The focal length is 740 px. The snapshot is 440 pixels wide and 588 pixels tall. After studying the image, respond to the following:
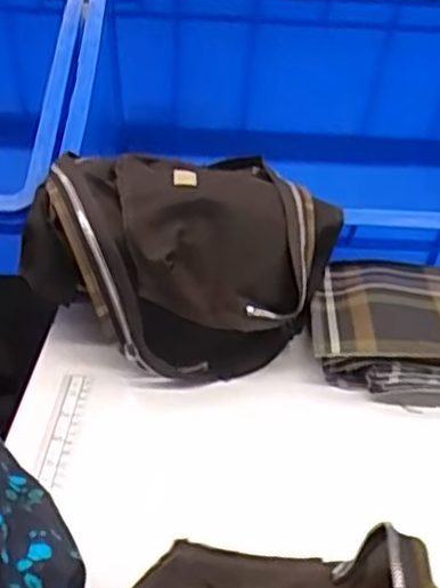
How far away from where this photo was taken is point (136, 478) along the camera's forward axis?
528 millimetres

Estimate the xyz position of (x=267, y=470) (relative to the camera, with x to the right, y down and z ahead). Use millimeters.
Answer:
(34, 127, 530)

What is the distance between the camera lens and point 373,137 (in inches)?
38.41

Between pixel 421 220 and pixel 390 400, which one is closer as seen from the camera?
pixel 390 400

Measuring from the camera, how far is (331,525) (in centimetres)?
52.2

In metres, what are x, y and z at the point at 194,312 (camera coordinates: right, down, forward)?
(-0.018, 0.013, 0.531)

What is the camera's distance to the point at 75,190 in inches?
22.54

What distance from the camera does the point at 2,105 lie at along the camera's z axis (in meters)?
0.879

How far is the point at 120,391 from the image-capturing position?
528 mm

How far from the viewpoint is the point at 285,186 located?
2.079 feet

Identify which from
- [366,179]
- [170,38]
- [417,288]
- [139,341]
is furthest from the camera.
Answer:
[366,179]

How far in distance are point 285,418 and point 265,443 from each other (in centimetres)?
2.3

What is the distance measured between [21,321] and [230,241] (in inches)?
10.34

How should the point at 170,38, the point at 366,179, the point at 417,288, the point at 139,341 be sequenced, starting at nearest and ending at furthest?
the point at 139,341
the point at 417,288
the point at 170,38
the point at 366,179

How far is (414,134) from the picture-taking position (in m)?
0.977

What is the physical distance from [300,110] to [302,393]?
1.633 ft

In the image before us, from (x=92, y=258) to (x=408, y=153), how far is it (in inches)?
22.96

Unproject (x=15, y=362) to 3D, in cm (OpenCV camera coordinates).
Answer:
(-20.2, 6.7, 72.4)

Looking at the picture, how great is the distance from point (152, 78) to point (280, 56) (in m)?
0.151

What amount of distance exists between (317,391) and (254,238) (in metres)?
0.126

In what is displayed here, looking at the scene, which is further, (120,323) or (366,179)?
(366,179)

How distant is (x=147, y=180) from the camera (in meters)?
0.608

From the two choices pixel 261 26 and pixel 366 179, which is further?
pixel 366 179
